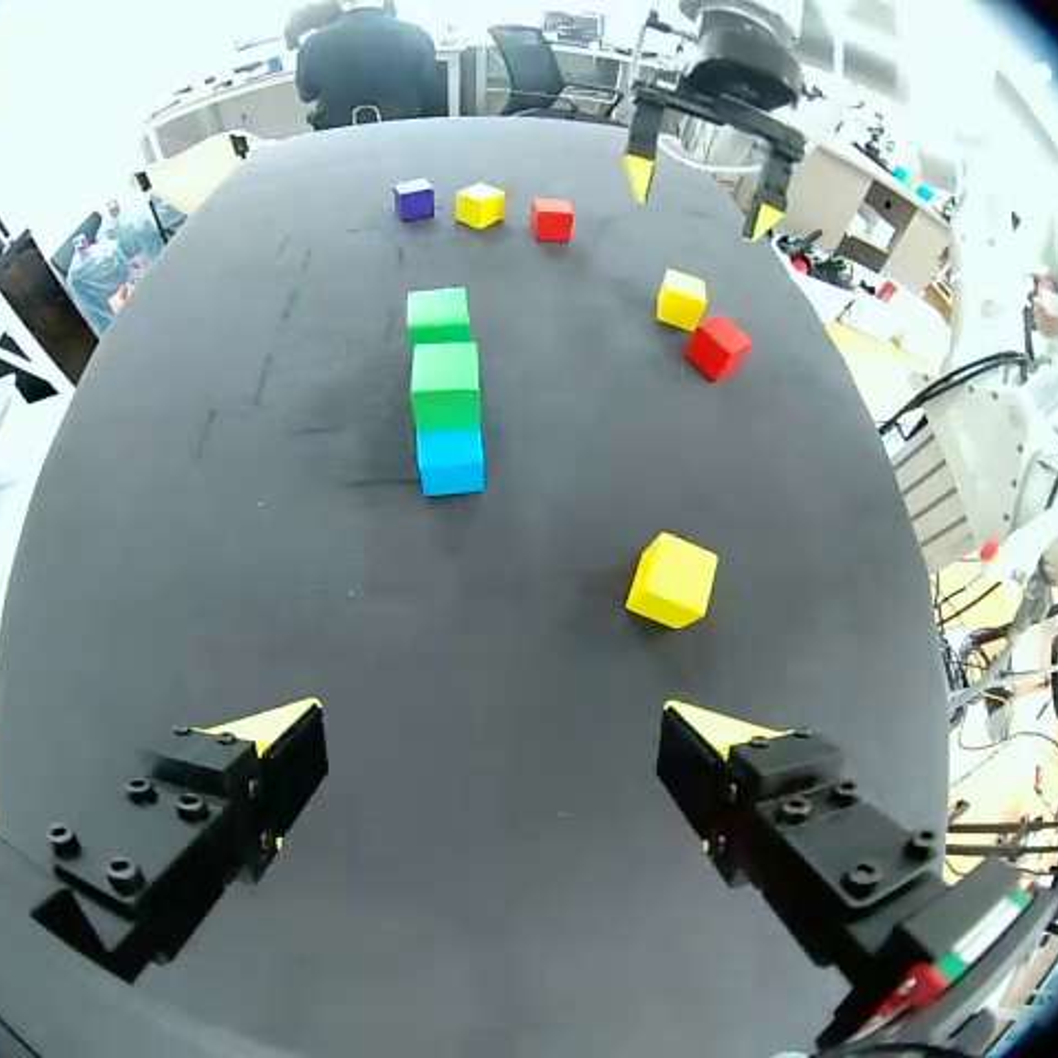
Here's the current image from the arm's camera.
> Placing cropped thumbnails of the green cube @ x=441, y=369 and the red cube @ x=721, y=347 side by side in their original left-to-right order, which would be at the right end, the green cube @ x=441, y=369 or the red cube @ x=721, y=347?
The red cube.
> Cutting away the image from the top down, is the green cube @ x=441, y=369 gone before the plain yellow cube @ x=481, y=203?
No.
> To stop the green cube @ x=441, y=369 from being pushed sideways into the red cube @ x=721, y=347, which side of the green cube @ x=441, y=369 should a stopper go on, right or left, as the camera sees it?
Right.
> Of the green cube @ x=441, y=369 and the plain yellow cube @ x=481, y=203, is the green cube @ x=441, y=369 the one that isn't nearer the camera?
No.
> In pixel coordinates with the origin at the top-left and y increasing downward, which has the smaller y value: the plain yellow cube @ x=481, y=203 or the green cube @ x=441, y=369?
The plain yellow cube.
